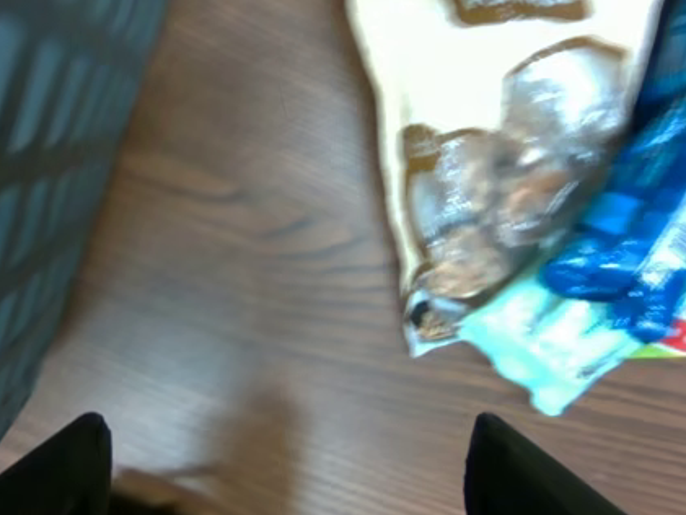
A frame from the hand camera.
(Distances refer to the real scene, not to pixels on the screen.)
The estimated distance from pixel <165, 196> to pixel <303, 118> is 8.6 centimeters.
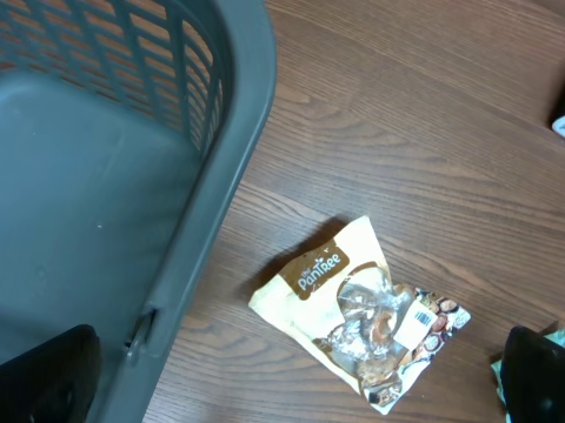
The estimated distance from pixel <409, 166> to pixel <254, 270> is 22.4 centimeters.
